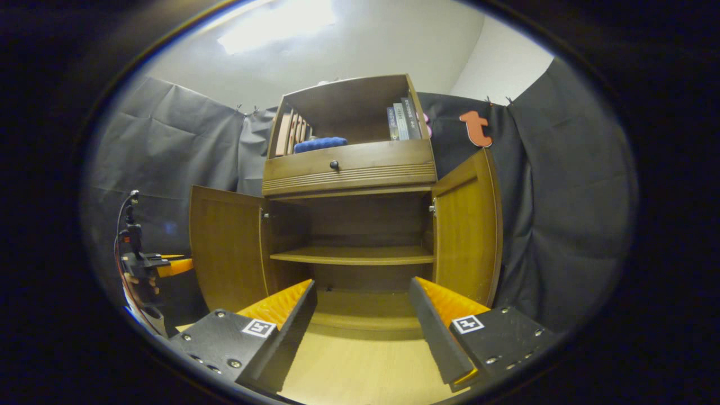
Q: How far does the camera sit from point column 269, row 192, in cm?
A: It's 53.5 cm away.
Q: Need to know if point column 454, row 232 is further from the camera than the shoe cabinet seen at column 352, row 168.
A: no
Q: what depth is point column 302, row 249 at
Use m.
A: 0.695 m or so.
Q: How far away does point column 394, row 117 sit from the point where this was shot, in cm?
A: Looks like 64.1 cm.
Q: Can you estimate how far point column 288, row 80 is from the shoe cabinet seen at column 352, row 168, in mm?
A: Around 2035 mm, point to point.
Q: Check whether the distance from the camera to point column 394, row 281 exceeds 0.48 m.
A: yes
